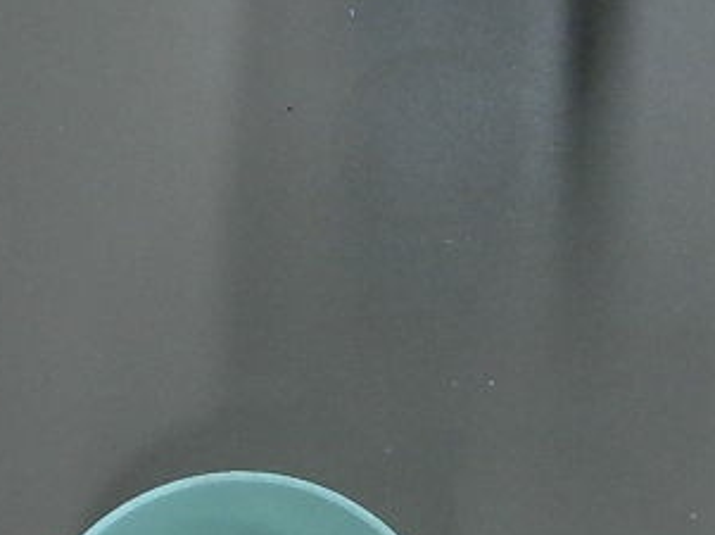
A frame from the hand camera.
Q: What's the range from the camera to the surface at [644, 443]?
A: It's about 14.7 inches away.
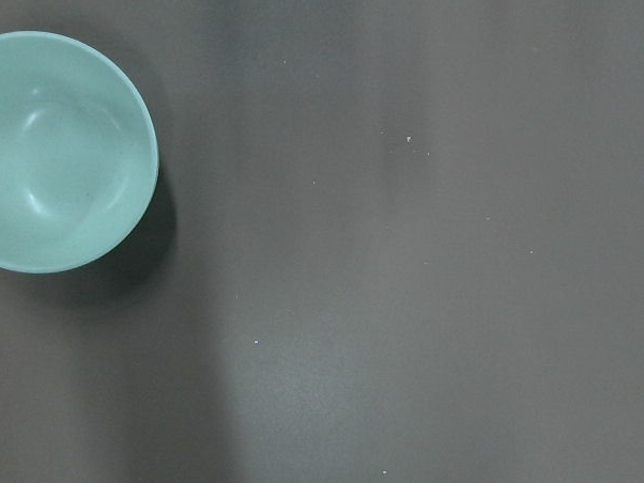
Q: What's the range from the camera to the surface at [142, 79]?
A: It's about 13.1 inches away.
